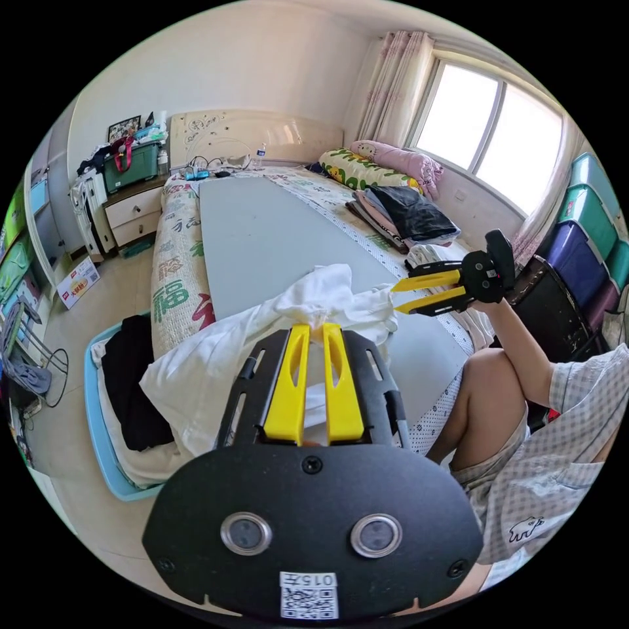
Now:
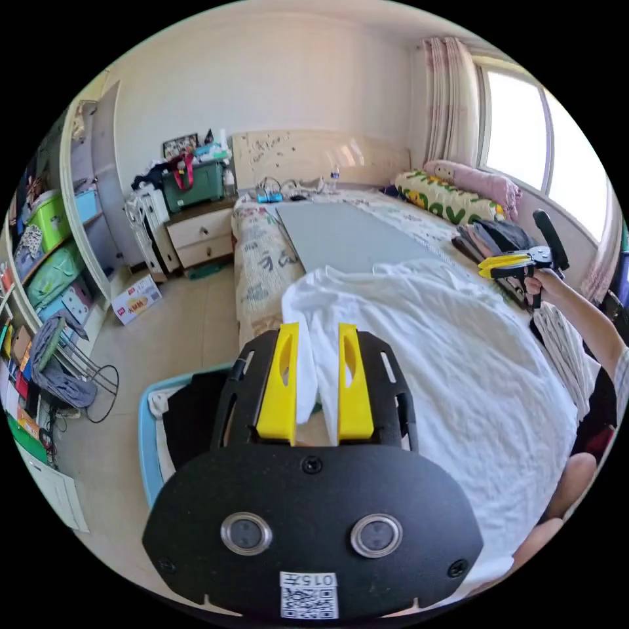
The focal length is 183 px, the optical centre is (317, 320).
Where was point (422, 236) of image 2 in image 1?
[320, 203]
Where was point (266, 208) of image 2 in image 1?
[191, 184]
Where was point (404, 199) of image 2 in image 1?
[326, 175]
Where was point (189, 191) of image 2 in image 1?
[126, 172]
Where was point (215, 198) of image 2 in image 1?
[149, 178]
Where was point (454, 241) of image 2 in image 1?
[347, 205]
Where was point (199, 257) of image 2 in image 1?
[132, 234]
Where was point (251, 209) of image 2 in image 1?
[178, 186]
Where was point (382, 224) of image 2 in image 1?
[284, 193]
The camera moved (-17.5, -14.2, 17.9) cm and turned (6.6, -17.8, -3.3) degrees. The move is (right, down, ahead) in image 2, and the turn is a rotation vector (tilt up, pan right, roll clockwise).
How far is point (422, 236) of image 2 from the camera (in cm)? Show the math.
Same point in image 1: (320, 203)
Lens distortion: too large to triangulate
Estimated depth ≈ 73.4 cm
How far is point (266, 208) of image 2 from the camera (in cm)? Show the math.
Same point in image 1: (191, 184)
Lens distortion: too large to triangulate
Estimated depth ≈ 108.6 cm
